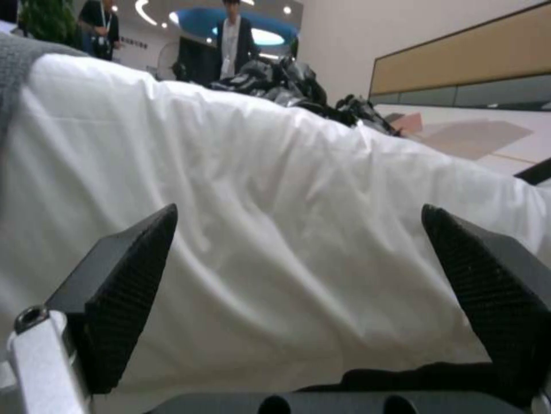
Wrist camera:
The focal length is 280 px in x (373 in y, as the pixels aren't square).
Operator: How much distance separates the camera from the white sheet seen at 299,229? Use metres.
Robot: around 0.352 m
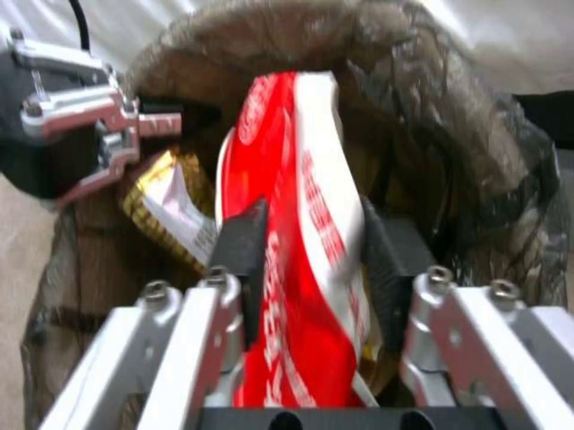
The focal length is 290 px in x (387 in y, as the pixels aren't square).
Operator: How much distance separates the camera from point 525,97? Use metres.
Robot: around 0.410 m
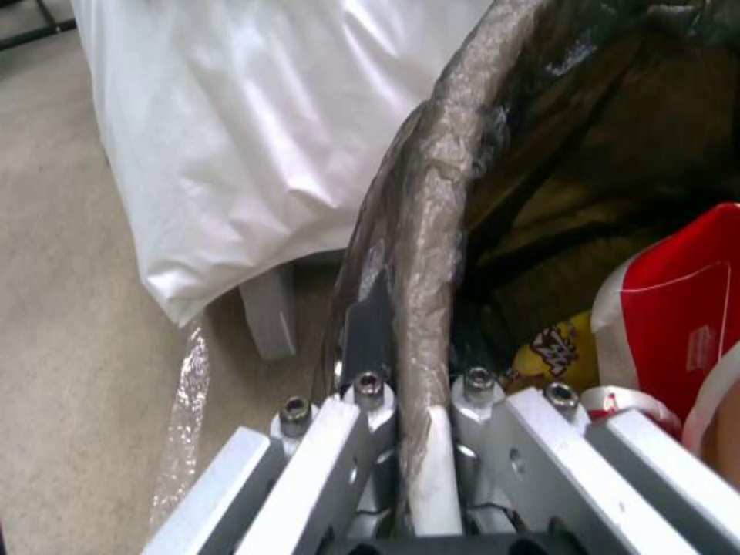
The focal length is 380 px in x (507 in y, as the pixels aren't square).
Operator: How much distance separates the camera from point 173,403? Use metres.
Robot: around 0.555 m
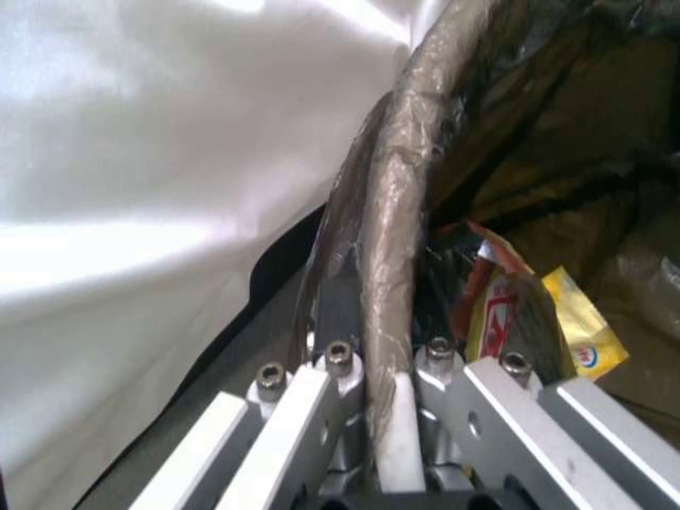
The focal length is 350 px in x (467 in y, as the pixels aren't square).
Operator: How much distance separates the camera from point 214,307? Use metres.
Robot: around 0.235 m
